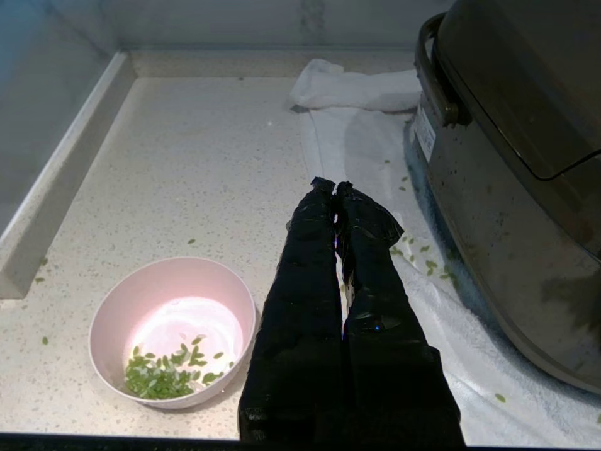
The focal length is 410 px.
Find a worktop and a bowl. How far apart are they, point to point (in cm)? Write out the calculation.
Worktop: pixel (190, 164), depth ~ 48.7 cm
Bowl: pixel (165, 296), depth ~ 34.6 cm
Difference across the image ~ 13.7 cm
Depth difference = 48.7 - 34.6 = 14.1 cm
Distance = sqrt(difference across the image**2 + depth difference**2) = sqrt(13.7**2 + 14.1**2) = 19.7 cm
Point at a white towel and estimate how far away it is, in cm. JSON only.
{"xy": [366, 145], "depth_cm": 50.6}
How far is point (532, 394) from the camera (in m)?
0.300
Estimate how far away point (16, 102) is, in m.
0.371
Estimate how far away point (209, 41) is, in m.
0.615
